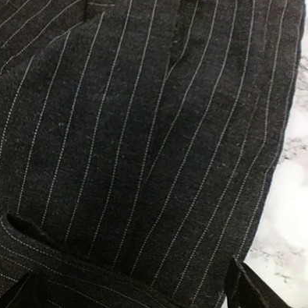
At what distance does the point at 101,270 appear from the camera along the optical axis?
0.321 feet

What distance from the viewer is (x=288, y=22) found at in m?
0.135

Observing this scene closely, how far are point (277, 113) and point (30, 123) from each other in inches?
4.66

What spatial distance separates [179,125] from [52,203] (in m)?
0.067

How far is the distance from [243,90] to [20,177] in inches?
4.41

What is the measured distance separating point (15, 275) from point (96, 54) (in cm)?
10.2

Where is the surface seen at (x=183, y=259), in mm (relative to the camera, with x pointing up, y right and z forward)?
(-49, 14, 118)

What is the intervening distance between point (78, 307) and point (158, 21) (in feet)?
0.448

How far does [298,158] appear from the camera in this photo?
0.143 metres

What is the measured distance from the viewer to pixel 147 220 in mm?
117

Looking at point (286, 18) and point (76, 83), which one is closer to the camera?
point (76, 83)

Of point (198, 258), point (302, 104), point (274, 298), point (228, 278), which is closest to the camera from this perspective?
point (274, 298)

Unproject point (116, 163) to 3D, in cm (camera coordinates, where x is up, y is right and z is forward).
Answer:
(-0.4, -1.6, 11.3)

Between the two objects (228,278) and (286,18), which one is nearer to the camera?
(228,278)

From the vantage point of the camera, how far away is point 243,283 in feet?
0.271

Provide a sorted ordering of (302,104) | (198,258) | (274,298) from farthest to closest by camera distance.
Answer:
(302,104) > (198,258) > (274,298)

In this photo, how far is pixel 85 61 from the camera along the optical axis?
111 mm

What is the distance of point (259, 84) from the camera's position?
131 millimetres

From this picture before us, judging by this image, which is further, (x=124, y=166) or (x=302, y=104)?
(x=302, y=104)

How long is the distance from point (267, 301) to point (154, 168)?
7.4 centimetres

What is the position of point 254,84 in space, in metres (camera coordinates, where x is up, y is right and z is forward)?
(0.036, 0.053, 0.131)

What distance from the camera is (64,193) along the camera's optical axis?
0.105 m

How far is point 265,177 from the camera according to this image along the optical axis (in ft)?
0.420
